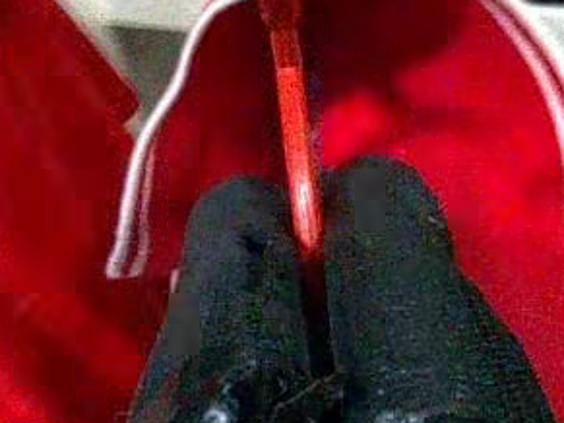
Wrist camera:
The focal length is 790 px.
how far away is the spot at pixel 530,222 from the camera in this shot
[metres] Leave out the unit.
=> 0.126
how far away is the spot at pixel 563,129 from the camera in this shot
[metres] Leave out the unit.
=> 0.118
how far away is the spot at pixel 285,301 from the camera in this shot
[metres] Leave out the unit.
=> 0.071
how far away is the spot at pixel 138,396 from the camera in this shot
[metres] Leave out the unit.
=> 0.067
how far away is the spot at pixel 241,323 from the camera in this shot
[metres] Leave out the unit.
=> 0.067
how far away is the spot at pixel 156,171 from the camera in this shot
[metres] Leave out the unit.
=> 0.132
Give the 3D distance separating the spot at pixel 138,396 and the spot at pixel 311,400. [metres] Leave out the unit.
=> 0.015
